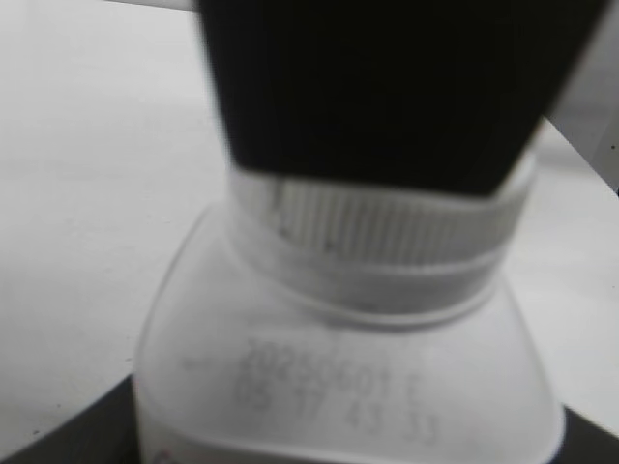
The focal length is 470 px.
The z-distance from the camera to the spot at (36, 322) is 7.4 inches.
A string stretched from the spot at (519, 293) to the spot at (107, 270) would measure 7.7 inches.
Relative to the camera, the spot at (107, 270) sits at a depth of 8.5 inches.
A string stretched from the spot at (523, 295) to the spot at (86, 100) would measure 12.6 inches.
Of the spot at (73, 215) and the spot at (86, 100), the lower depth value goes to the spot at (73, 215).
